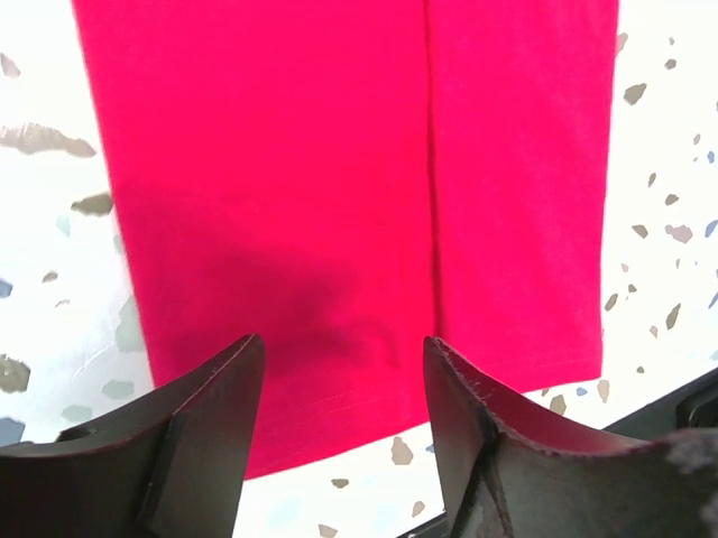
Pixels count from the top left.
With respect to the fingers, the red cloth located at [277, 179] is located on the left.
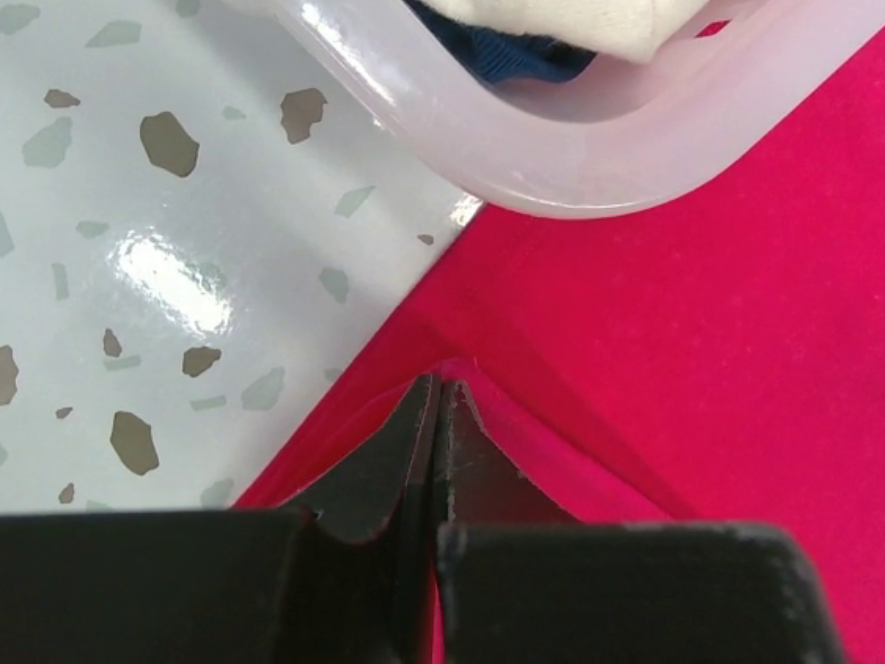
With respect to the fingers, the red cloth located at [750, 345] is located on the right.
